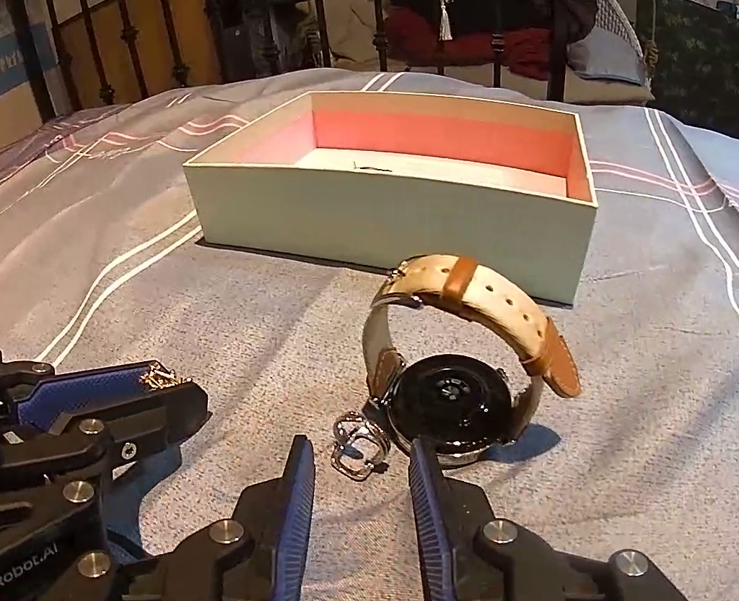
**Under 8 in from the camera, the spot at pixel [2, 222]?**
No.

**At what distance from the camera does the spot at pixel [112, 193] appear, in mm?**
312

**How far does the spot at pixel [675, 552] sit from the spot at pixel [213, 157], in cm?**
27.3

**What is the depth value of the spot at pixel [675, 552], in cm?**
8.6

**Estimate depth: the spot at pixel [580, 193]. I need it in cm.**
19.6

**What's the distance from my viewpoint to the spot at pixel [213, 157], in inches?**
9.2

